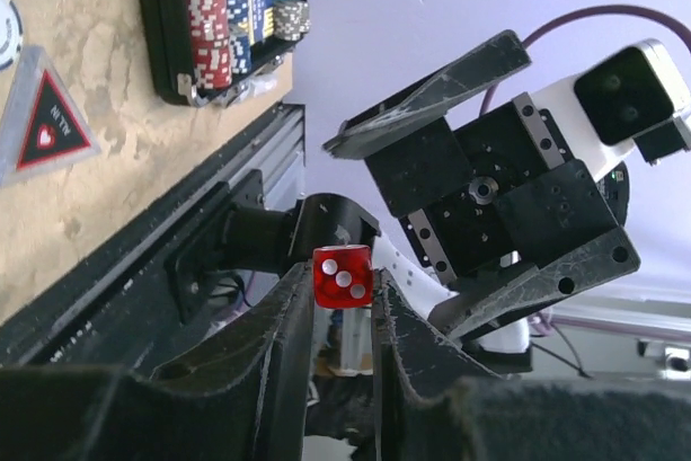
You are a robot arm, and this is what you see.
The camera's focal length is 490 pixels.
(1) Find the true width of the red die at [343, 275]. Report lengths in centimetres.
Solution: Approx. 1.7 centimeters
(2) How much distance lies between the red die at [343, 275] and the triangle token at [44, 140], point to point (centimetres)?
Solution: Approx. 19.9 centimeters
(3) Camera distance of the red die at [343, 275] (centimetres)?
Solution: Approx. 13.5 centimeters
